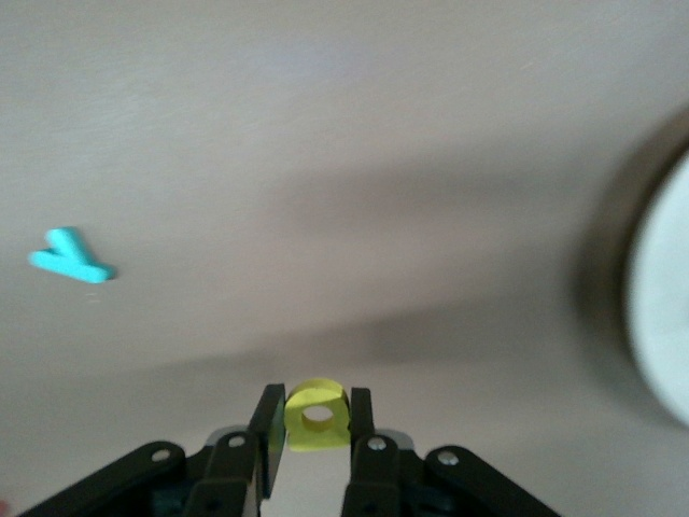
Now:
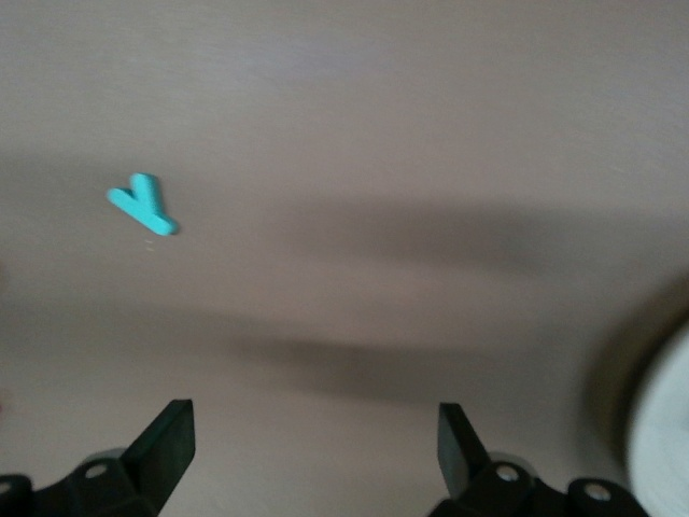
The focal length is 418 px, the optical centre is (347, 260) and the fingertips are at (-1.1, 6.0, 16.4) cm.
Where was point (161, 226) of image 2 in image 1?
[97, 275]
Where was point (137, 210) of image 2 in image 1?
[66, 266]
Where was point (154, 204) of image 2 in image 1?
[81, 254]
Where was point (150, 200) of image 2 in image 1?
[75, 252]
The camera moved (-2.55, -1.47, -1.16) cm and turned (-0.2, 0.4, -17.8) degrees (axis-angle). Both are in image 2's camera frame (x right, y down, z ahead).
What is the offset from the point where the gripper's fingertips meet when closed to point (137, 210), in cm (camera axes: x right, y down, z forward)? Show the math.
Match in image 1: (66, 266)
Lens distortion: small
Corrected for the turn = (66, 266) rotated by (0.2, -0.4, 17.8) degrees = (74, 178)
Parallax in x = 74 - 137 = -63 px
Pixels from centre = 74 - 347 = -273 px
Depth = (focal length · move right - pixels from centre · move ahead) / parallax = (418 · (-2.55) - (-273) · (-1.16)) / (-63) = (-1065.9 - 316.68) / (-63) = -1382.58 / (-63) = 21.9 cm
Right of the camera = (x - centre x) · depth / focal length = (137 - 347) · 21.9 / 418 = -11.0 cm
Down from the camera = (y - centre y) · depth / focal length = (210 - 260) · 21.9 / 418 = -2.6 cm
From the fingertips = (right, down, depth) - fingertips = (-11.0, -2.6, 21.9) - (-1.1, 6.0, 16.4) = (-9.9, -8.6, 5.5) cm
Between the fingers? no
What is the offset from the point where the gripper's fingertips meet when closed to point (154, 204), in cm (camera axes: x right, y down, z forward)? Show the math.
Match in image 1: (81, 254)
Lens distortion: small
Corrected for the turn = (81, 254) rotated by (0.2, -0.4, 17.8) degrees = (92, 171)
Parallax in x = 92 - 154 = -62 px
Pixels from centre = 92 - 347 = -255 px
Depth = (focal length · move right - pixels from centre · move ahead) / parallax = (418 · (-2.55) - (-255) · (-1.16)) / (-62) = (-1065.9 - 295.8) / (-62) = -1361.7 / (-62) = 22.0 cm
Right of the camera = (x - centre x) · depth / focal length = (154 - 347) · 22.0 / 418 = -10.2 cm
Down from the camera = (y - centre y) · depth / focal length = (204 - 260) · 22.0 / 418 = -2.9 cm
From the fingertips = (right, down, depth) - fingertips = (-10.2, -2.9, 22.0) - (-1.1, 6.0, 16.4) = (-9.1, -8.9, 5.6) cm
Between the fingers? no
